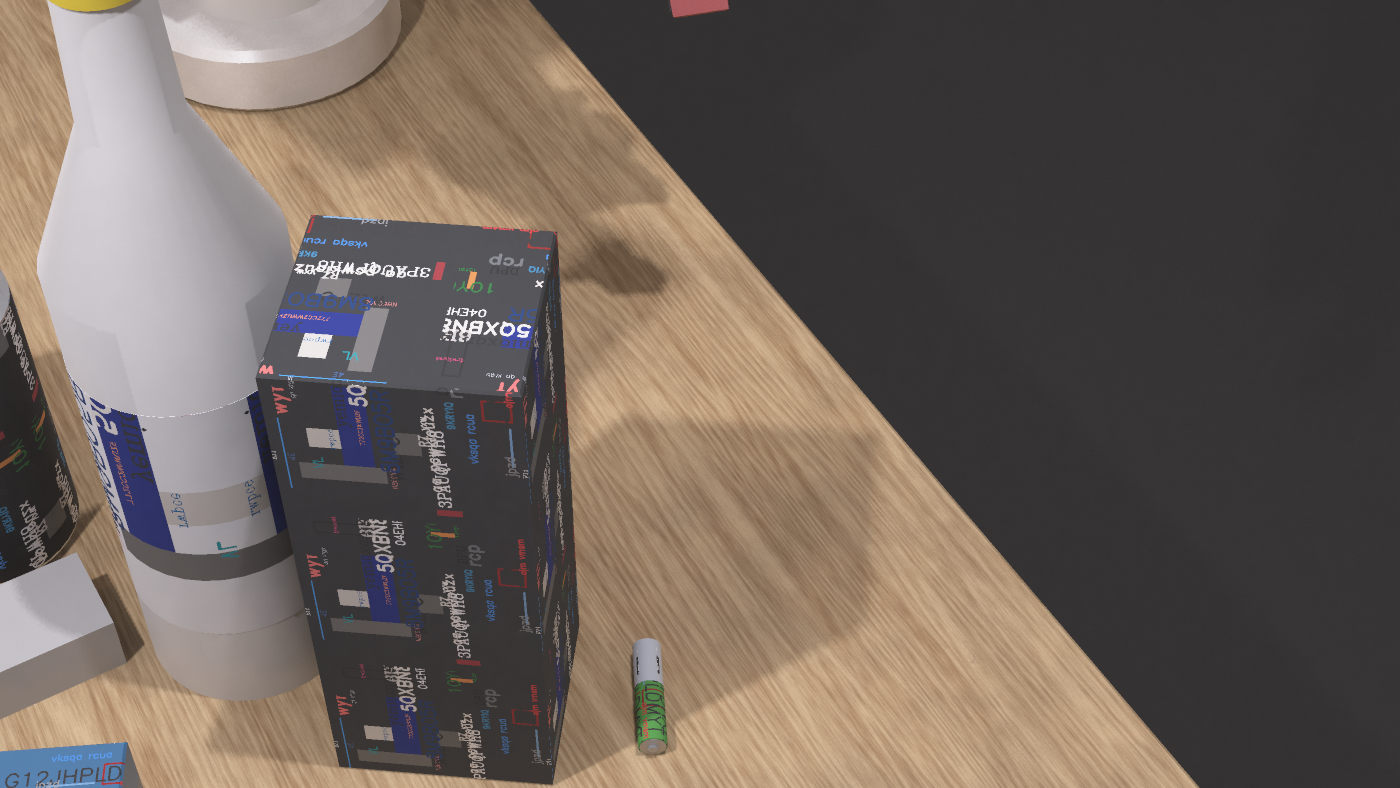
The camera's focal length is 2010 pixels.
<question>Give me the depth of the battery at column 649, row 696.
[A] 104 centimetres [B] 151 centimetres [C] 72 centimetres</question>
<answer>C</answer>
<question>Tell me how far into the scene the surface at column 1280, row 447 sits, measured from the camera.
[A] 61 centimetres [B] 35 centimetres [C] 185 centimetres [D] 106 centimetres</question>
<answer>C</answer>
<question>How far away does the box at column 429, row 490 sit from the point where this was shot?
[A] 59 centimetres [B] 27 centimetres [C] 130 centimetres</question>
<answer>A</answer>
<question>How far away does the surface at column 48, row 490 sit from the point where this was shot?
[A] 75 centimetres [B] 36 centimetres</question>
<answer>A</answer>
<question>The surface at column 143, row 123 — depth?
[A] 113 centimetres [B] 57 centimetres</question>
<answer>B</answer>
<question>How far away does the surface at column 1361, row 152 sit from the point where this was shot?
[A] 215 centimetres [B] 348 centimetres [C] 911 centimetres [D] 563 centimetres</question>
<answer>A</answer>
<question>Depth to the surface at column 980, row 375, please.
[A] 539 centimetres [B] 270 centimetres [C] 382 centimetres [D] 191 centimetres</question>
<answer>D</answer>
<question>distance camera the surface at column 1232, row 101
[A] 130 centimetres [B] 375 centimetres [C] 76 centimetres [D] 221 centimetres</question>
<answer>D</answer>
